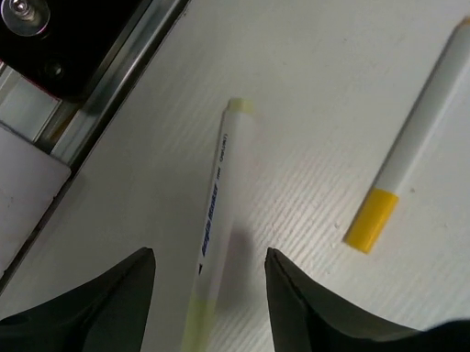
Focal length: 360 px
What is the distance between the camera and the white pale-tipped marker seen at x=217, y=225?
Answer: I'd estimate 17.2 centimetres.
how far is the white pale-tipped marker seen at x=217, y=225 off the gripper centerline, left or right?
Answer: That's 0.3 centimetres to the right.
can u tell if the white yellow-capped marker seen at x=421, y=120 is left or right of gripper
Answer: From what I can see, right.
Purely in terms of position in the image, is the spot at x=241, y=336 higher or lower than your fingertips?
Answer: The spot at x=241, y=336 is lower in the image.
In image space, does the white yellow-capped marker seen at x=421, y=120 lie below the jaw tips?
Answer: No.
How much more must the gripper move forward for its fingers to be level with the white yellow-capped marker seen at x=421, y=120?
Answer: 6.4 centimetres or so.
